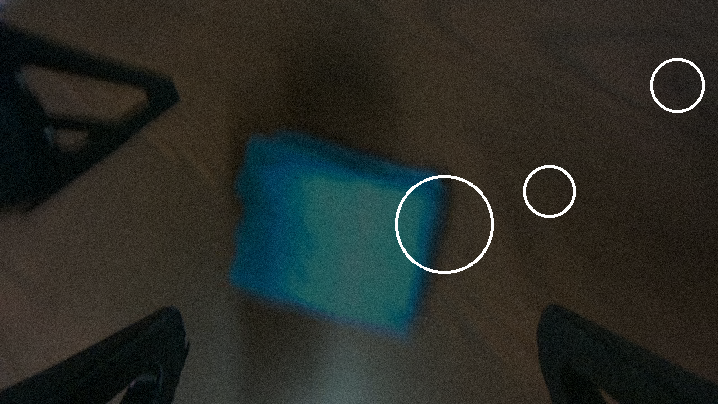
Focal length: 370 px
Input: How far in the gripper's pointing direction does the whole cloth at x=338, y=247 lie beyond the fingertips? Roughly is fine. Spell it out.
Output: fifteen centimetres
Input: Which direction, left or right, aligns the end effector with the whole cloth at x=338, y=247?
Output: left
